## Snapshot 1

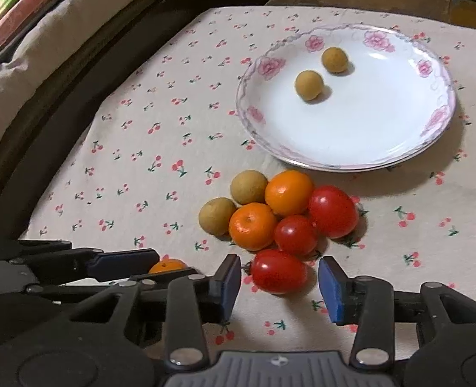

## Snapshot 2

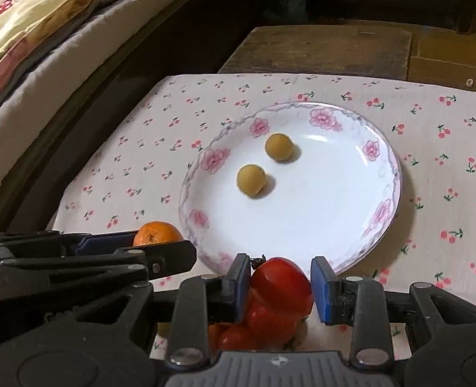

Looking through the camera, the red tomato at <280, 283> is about 13 cm away.
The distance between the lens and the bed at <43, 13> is 35 cm.
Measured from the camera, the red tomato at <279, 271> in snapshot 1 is 20 cm away.
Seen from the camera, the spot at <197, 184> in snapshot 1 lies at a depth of 28 cm.
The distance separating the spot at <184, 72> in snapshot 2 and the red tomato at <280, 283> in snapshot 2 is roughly 52 cm.
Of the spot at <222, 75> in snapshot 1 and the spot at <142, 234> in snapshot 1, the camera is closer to the spot at <142, 234> in snapshot 1.
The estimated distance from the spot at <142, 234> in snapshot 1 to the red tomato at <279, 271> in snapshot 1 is 14 cm.
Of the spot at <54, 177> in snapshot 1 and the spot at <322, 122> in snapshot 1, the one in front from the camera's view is the spot at <322, 122> in snapshot 1.
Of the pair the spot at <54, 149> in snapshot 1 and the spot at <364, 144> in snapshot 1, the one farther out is the spot at <54, 149> in snapshot 1.
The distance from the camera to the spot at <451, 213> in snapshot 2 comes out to 22 cm.
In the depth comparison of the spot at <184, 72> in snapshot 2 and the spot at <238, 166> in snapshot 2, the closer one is the spot at <238, 166> in snapshot 2.
